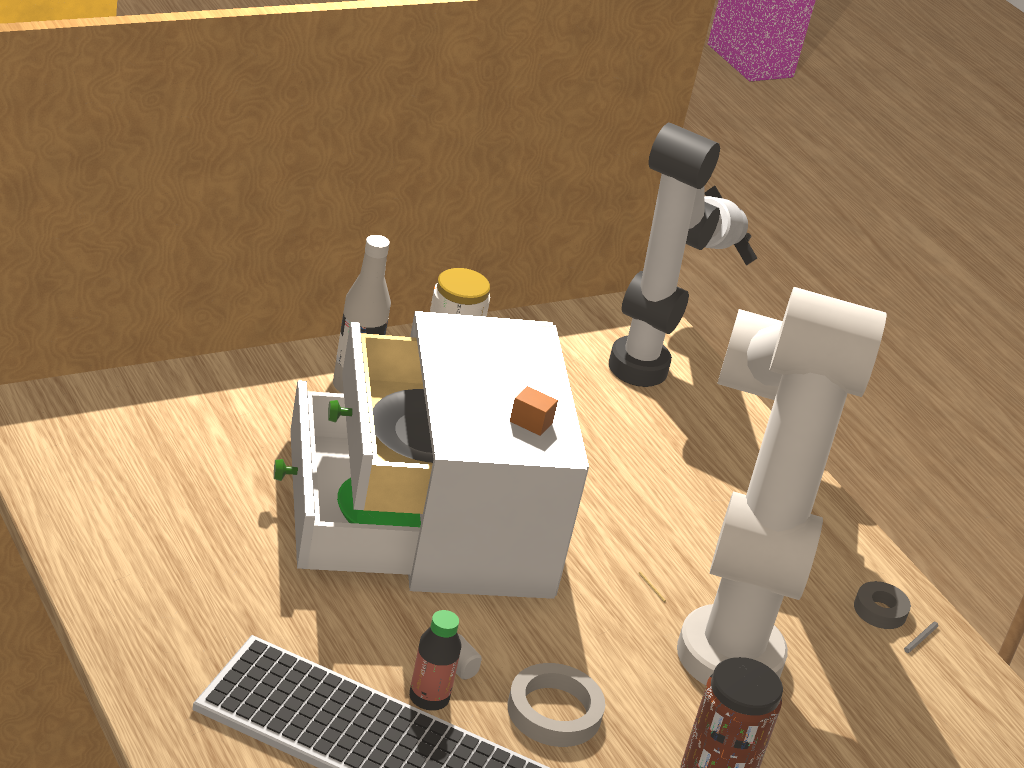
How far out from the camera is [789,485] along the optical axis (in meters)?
2.270

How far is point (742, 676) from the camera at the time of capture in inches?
85.96

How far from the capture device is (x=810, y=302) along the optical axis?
2.236 meters

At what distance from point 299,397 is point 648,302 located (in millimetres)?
538

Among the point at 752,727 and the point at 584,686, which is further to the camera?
the point at 584,686

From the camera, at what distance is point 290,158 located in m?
2.675

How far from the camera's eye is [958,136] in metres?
5.782

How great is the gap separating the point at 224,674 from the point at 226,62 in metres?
0.785

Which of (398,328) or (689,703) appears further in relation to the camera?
(398,328)

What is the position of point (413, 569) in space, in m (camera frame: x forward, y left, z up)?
(2.412, 0.118, -0.221)

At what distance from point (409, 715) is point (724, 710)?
0.349 metres

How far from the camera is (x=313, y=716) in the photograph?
221.3 cm

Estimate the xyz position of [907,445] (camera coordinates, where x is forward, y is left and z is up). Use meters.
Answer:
(4.478, -0.876, -0.136)

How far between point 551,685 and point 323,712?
278 mm

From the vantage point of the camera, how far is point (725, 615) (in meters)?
2.357

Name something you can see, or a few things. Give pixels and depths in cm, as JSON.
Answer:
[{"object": "jar", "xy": [735, 716], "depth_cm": 215.7}]

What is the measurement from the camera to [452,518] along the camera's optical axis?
2.369 meters

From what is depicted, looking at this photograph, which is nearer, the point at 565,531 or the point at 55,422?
the point at 565,531
